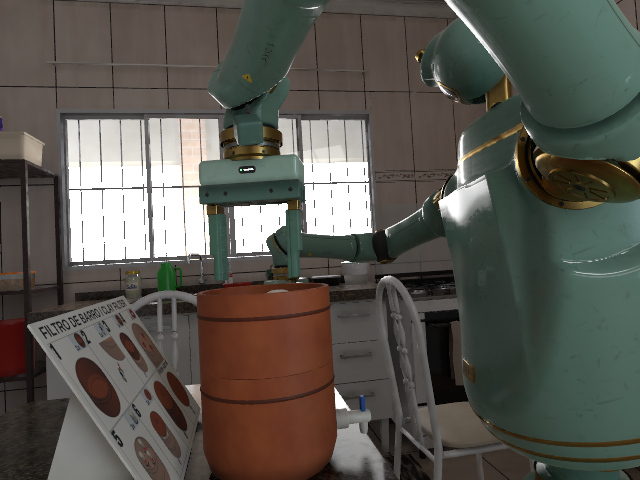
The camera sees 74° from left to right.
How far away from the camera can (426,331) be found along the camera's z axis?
2178 mm

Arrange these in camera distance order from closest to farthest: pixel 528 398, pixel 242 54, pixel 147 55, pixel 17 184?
pixel 242 54
pixel 528 398
pixel 17 184
pixel 147 55

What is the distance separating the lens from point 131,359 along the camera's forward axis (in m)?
0.726

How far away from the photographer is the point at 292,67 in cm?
278.0

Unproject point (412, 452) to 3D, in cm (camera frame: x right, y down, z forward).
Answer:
(49.9, 114.7, 227.0)

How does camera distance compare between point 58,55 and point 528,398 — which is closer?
point 528,398

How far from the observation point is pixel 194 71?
2.669 m

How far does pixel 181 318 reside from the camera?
2.109 m

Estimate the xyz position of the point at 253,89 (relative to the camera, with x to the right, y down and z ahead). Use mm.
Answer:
(-68, -153, 428)

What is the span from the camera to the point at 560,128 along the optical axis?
0.352m

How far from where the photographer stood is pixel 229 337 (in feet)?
1.958

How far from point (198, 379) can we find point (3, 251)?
1.413 meters

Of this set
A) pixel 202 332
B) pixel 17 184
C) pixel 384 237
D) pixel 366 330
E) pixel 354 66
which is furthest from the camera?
pixel 354 66

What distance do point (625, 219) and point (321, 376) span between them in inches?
17.21

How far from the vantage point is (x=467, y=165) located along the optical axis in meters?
0.632

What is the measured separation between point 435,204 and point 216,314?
513mm

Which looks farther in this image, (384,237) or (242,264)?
(242,264)

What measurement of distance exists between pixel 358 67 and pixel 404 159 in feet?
2.289

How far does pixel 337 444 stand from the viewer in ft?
2.384

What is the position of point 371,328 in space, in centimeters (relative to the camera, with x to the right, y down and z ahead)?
(27.9, 47.9, 227.6)

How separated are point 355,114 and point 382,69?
1.233 feet

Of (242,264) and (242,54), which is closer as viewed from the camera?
(242,54)

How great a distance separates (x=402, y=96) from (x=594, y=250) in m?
2.661
